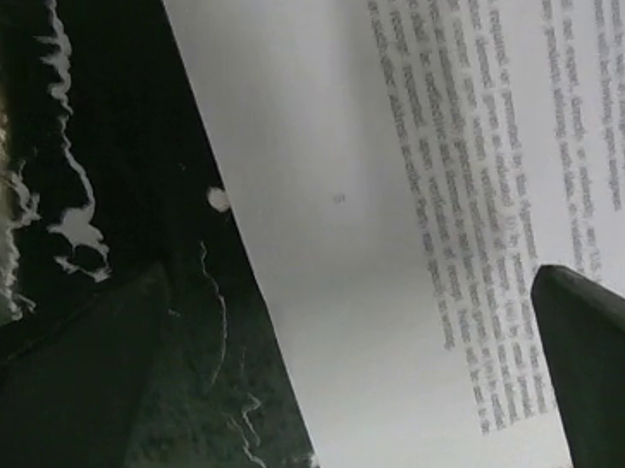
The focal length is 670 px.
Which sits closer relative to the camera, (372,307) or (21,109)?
(21,109)

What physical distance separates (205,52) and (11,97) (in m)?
0.039

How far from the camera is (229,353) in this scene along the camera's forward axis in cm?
16.4

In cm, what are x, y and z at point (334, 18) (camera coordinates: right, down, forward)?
(0.5, -4.6, 14.1)

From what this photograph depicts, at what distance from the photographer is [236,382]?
16.8cm

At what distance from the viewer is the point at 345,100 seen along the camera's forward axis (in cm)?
14.7

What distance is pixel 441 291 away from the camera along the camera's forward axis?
0.169m

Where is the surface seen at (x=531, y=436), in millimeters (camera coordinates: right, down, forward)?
(63, 58, 192)

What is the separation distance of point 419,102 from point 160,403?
9.4cm

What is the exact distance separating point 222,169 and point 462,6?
0.064 m

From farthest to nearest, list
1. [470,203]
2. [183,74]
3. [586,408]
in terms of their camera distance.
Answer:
[470,203], [183,74], [586,408]

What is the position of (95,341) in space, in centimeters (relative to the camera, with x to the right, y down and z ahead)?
(-3.8, 1.9, 12.1)

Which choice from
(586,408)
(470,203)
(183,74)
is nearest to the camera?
(586,408)

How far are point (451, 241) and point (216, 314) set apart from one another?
0.195ft

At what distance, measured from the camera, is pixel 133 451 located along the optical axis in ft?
0.555

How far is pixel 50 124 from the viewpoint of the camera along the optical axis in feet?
0.455

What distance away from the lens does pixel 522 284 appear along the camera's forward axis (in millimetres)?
173

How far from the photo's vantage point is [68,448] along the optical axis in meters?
0.110

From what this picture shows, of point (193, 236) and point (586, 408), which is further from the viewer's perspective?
point (193, 236)

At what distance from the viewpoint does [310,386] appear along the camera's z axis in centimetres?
17.2

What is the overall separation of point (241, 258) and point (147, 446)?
0.177 ft

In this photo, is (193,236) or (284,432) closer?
(193,236)

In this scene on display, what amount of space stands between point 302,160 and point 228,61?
0.089 ft
